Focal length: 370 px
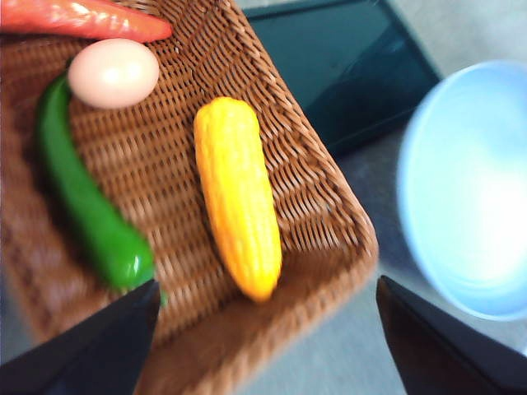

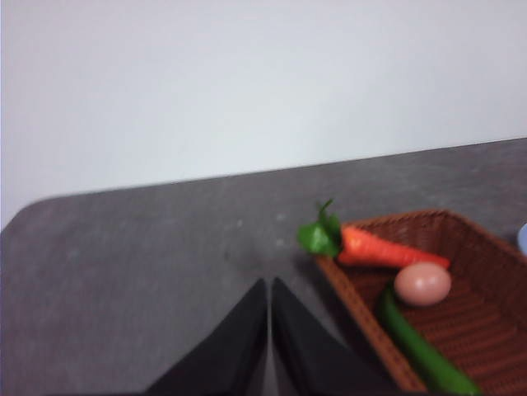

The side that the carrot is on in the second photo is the right.
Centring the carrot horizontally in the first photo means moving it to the right.
